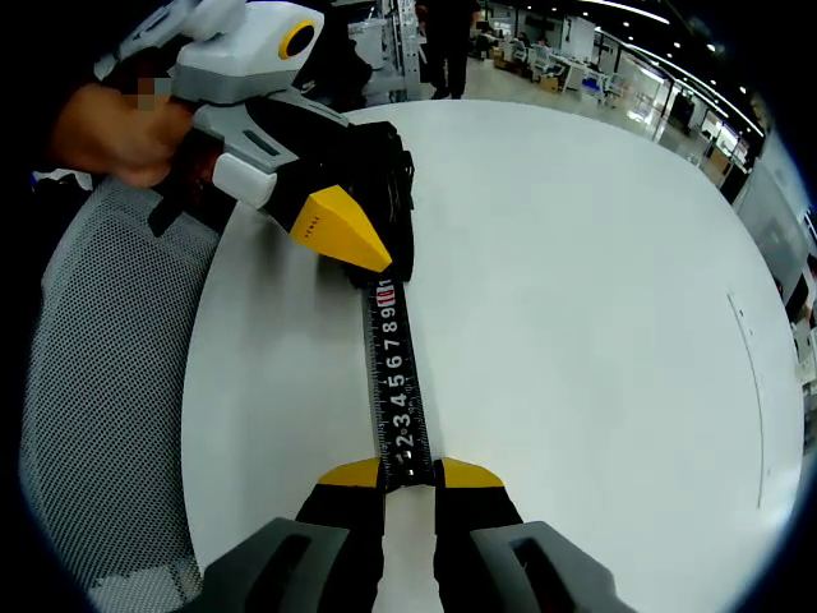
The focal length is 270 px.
Prompt: Please report the distance between the lens and the black tape measure. Measure in cm.
Response: 11.0cm

Prompt: How wide is the black tape measure from the gripper's point of view (cm)?
Response: 2.2cm

